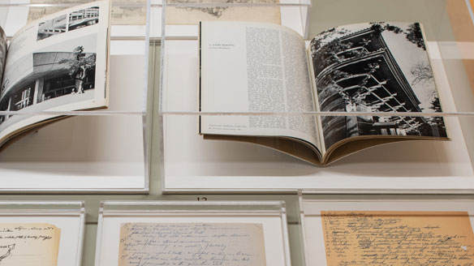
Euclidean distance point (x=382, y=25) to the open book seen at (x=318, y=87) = 0.165 metres
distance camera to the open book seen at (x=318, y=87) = 1.224 metres
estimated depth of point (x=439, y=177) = 1.191 metres
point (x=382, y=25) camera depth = 1.276 metres
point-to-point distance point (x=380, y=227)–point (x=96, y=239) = 0.406 metres
